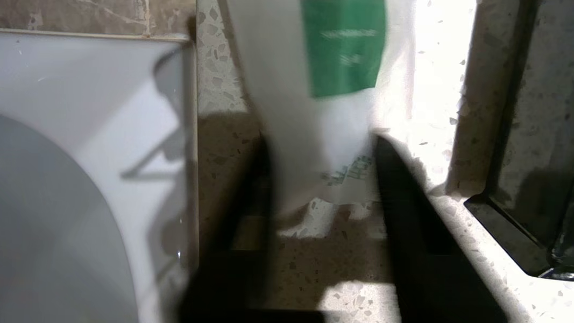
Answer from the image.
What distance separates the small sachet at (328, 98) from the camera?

112 millimeters

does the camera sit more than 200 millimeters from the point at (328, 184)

nope

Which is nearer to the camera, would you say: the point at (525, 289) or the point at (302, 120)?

the point at (302, 120)

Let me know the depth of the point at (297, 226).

143 millimeters

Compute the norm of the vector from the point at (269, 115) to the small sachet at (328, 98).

22 millimeters

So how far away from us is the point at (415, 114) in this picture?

126 millimeters

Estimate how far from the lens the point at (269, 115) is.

122 millimeters

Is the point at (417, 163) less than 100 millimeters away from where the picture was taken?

nope

